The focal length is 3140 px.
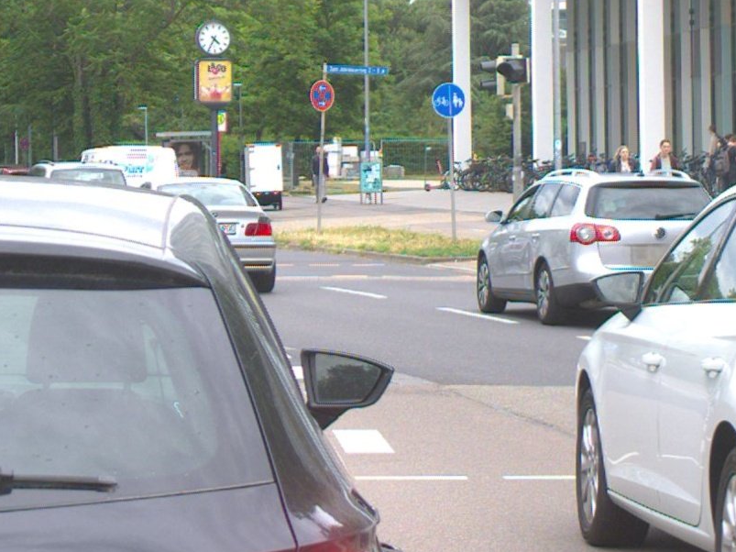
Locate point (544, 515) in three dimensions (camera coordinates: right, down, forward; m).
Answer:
(0.74, 1.00, 13.36)

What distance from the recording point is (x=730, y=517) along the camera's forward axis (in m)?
9.74

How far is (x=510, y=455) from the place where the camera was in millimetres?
16256

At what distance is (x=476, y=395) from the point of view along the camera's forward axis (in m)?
20.3

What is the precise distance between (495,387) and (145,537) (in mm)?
17156

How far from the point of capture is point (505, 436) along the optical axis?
17.4 meters

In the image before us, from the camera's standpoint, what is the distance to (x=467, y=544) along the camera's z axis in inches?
485

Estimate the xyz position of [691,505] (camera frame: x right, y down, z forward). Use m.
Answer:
(1.05, 0.74, 10.36)

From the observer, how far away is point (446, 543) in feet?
40.5

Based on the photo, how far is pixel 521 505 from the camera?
45.2 feet

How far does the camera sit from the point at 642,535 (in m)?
11.5

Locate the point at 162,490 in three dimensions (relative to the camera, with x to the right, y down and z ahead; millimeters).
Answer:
(-281, 291, 4299)

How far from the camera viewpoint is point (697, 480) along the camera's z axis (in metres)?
10.3
